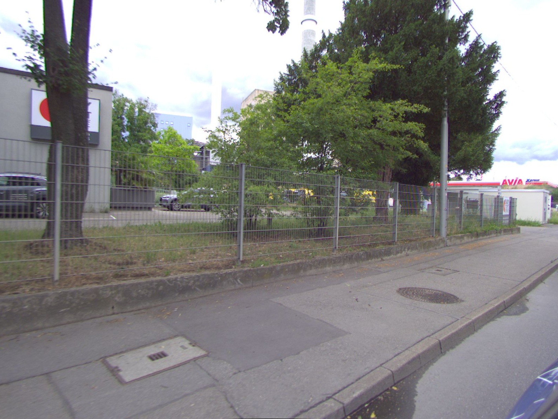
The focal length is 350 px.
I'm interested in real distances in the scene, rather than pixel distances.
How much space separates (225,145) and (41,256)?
15.4 feet

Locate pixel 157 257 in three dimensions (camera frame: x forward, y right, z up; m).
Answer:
(5.31, -1.88, -0.71)

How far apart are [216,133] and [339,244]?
4632 mm

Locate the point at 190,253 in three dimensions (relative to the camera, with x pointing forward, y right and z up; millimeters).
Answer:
(5751, -1479, -702)

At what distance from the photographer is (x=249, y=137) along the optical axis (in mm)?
8867

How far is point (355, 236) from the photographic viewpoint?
9226 mm

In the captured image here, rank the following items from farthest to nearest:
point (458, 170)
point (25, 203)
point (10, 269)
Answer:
1. point (458, 170)
2. point (10, 269)
3. point (25, 203)

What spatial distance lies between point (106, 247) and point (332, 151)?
6.29 meters

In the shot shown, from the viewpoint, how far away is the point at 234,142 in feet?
31.6

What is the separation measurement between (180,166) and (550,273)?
2884 cm

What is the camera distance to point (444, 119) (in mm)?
10768

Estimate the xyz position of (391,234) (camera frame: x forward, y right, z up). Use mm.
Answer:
(9673, 3124, -663)

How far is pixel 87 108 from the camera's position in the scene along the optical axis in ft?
17.5

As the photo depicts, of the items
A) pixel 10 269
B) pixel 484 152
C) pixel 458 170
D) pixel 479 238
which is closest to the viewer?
pixel 10 269

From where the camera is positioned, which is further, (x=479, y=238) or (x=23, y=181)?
(x=479, y=238)

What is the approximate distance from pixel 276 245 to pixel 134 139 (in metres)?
57.1

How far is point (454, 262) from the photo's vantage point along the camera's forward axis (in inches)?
323

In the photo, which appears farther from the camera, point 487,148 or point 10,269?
point 487,148

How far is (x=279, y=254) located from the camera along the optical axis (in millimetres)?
6365

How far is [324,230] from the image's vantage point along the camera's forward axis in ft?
30.8

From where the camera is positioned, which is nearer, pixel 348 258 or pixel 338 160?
pixel 348 258

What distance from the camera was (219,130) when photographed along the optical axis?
8.18m

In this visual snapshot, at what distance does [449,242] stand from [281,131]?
20.7 feet
